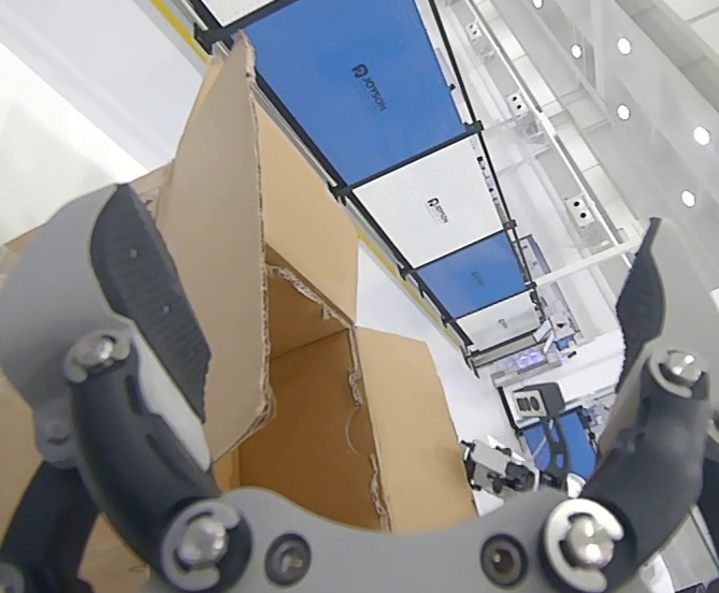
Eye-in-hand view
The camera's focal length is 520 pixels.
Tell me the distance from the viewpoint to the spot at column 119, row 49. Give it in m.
1.75
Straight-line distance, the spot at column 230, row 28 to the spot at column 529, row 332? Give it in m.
5.36
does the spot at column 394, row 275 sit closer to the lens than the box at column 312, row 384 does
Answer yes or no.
No.
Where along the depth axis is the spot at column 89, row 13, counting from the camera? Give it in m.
1.65
